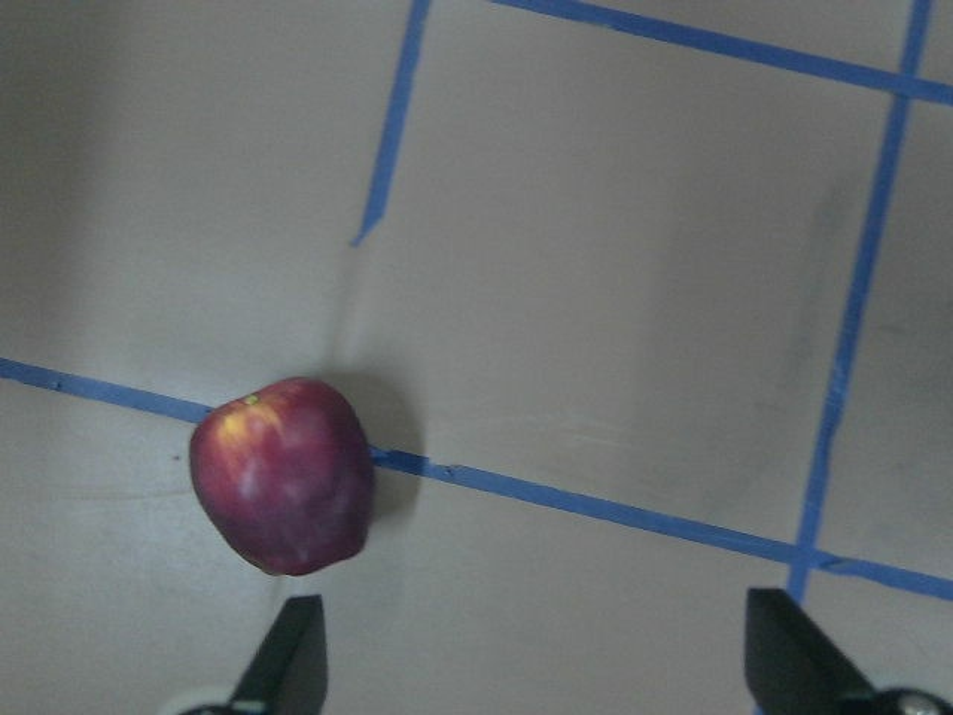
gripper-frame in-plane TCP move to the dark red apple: left: 3.7 inches, then up: 0.2 inches
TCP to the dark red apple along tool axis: 4.9 inches
